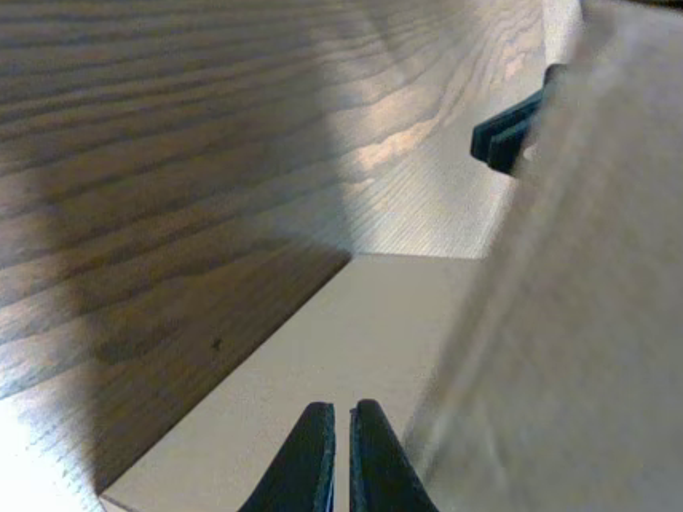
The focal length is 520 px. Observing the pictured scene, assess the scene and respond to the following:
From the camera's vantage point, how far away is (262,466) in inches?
6.84

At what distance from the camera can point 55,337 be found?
0.532 ft

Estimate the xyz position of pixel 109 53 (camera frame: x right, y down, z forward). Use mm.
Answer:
(-79, -69, 173)

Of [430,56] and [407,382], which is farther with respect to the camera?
[430,56]

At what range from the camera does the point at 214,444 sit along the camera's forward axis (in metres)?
0.189

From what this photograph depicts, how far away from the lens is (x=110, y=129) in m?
0.175

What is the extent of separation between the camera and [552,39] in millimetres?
838

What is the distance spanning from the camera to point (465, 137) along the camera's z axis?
499 mm

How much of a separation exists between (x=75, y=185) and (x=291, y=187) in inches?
4.56

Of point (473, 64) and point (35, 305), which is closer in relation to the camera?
point (35, 305)

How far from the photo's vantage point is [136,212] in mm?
185

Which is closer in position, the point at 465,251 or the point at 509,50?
the point at 465,251

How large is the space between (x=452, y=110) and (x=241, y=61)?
0.284 meters

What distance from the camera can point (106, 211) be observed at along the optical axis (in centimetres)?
17.5

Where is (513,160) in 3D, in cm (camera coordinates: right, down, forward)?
(7.8, -4.4, 23.5)

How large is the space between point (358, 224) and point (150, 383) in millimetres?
170

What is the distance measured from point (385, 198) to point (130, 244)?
20.6 cm
